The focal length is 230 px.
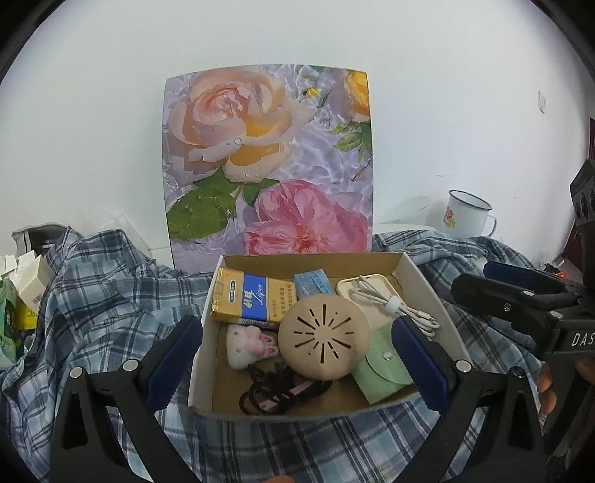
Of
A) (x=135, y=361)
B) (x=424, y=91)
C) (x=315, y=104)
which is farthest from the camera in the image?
(x=424, y=91)

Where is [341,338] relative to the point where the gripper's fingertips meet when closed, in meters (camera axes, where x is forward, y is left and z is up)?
(0.052, -0.038, -0.040)

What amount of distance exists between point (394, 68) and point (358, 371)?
19.21 inches

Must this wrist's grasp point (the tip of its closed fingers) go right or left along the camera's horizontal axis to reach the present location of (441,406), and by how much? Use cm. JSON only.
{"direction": "right", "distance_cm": 5.0}

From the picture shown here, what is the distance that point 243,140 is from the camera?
10.49 inches

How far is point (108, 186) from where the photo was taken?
288 mm

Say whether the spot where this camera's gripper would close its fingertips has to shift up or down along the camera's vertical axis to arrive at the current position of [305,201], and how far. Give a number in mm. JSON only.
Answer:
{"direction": "up", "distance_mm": 100}

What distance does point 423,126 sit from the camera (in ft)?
1.234

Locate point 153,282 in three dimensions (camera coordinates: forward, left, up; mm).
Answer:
(230, 170, -38)

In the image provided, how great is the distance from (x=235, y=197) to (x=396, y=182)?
329 mm

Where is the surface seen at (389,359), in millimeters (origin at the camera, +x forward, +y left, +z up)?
(180, -84, -100)

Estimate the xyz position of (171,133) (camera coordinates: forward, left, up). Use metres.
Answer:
(0.246, 0.170, 0.158)

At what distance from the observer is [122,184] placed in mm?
297

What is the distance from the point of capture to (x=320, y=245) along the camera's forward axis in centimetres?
32.2

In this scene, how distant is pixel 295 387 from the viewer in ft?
0.561

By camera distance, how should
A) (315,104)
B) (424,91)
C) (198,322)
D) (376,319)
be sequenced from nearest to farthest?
(198,322) → (376,319) → (315,104) → (424,91)

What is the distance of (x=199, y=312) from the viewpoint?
235 mm

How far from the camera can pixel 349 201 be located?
1.020ft

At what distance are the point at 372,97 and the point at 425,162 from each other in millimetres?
190

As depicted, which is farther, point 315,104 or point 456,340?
point 315,104

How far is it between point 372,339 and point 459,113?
1.801 ft

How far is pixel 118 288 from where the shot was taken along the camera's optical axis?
20.5cm

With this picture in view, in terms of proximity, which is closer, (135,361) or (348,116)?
(135,361)

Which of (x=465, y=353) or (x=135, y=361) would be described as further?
(x=465, y=353)

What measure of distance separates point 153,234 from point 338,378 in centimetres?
38.1

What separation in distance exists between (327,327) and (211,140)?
262mm

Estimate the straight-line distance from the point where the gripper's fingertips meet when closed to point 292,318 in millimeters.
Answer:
74
